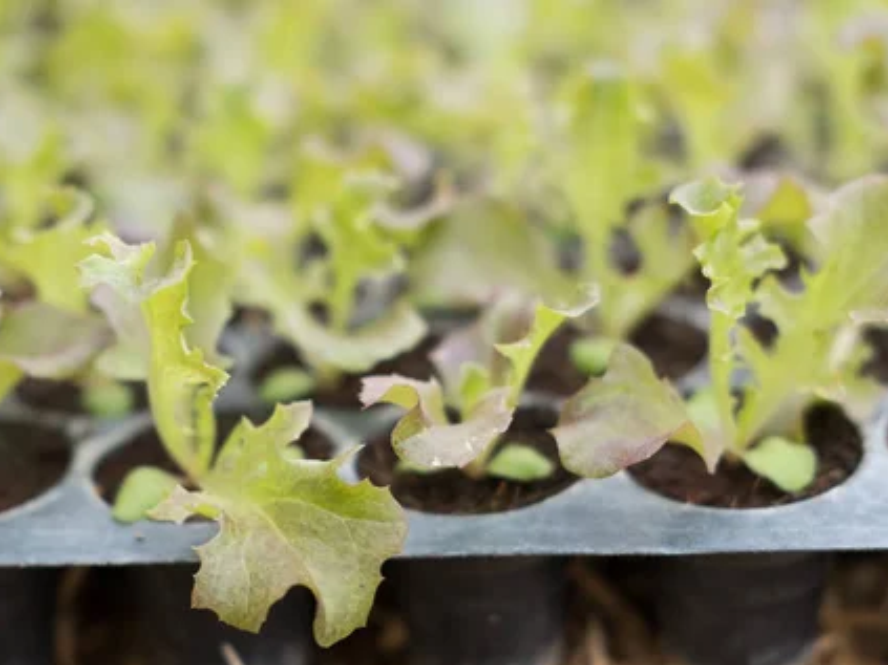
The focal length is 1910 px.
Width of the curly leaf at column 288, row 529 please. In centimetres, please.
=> 2.9 centimetres
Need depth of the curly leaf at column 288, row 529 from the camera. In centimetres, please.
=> 28.1 centimetres
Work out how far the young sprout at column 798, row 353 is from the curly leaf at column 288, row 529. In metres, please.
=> 0.087 metres
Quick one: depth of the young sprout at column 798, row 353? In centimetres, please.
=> 30.4 centimetres
